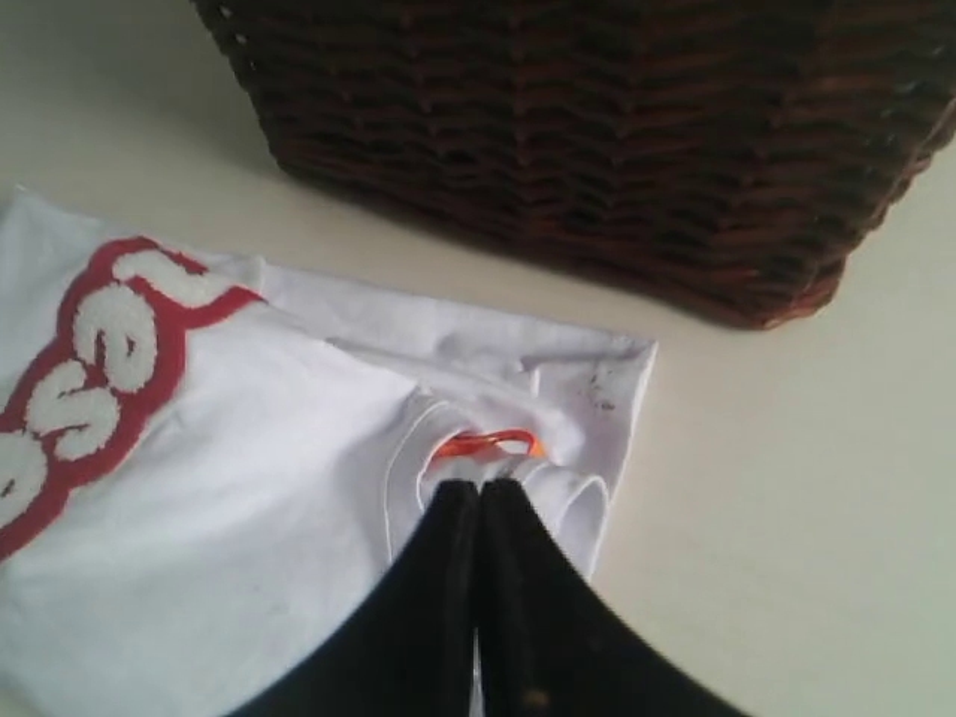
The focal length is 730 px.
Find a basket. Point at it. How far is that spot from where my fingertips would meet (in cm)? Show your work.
Where the fingertips would meet: pixel (472, 524), depth ≈ 12.0 cm
Basket: pixel (702, 153), depth ≈ 23.3 cm
Ahead = object depth - fingertip depth = 23.3 - 12.0 = 11.3 cm
Right of the fingertips ≈ 7.2 cm
Down from the fingertips ≈ -8.7 cm
Total distance = sqrt(ahead^2 + right^2 + down^2) = sqrt(11.3^2 + 7.2^2 + (-8.7)^2) = 16.0 cm
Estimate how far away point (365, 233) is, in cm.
36.1
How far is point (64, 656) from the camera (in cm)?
25.6
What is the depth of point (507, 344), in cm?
32.1
